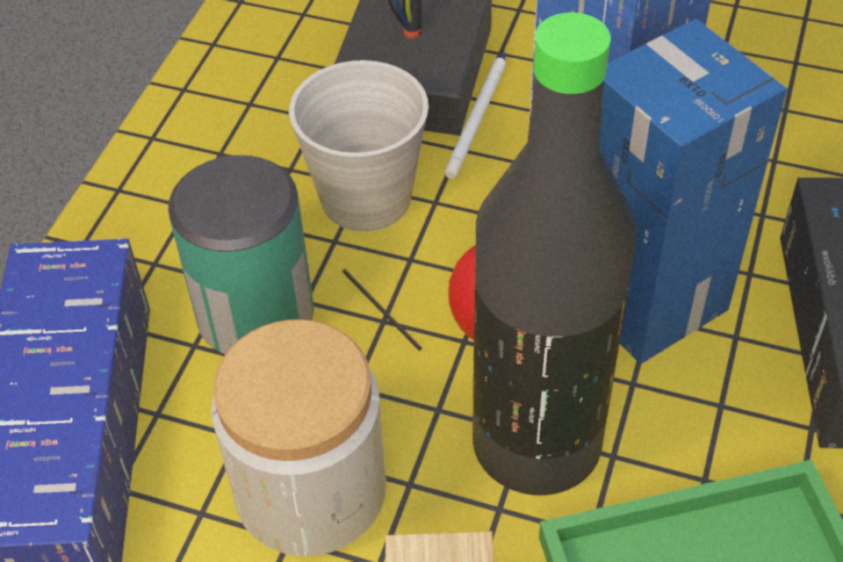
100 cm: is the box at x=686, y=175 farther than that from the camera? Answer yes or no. No
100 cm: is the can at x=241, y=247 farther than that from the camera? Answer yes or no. No
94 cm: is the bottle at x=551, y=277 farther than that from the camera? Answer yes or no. No
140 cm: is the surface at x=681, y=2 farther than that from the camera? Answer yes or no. No
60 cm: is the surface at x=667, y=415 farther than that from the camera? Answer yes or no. Yes
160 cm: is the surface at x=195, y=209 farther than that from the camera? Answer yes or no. No
